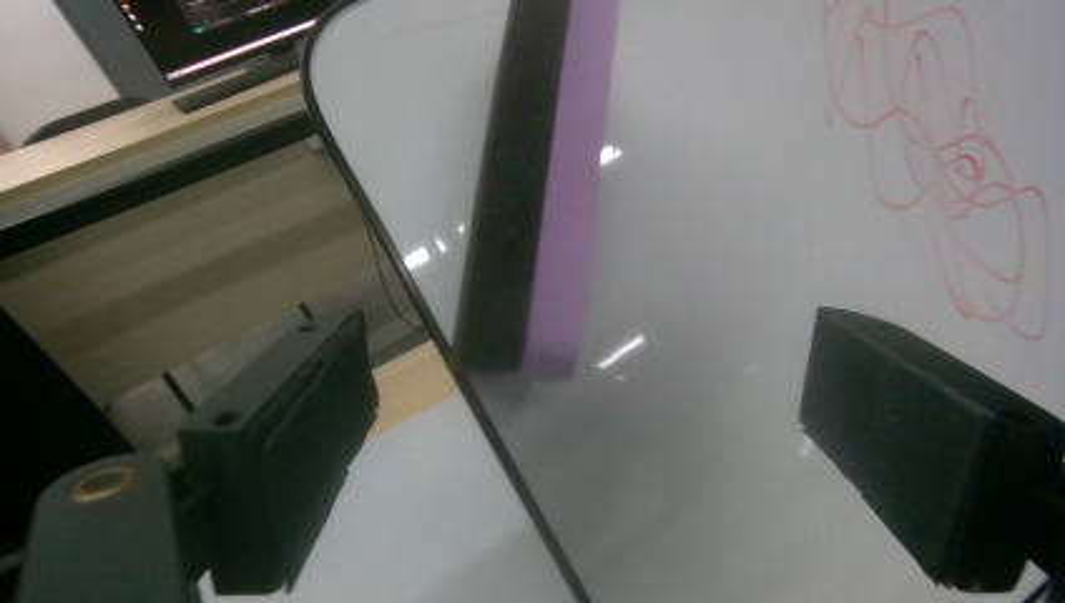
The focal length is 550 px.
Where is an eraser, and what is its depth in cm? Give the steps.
Location: (541, 189)
Edge pixels: (480, 177), (597, 192)
Size in pixels = √((597 − 480)² + (192 − 177)²) = 118 px
Actual size ≈ 2.8 cm
Depth = focal length × actual size / size in pixels = 550 × 2.8 / 118 = 13.1 cm
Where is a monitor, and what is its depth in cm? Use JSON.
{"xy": [229, 28], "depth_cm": 141.1}
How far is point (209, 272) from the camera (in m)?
1.197
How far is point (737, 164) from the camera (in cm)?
20.0
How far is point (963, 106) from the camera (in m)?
0.226
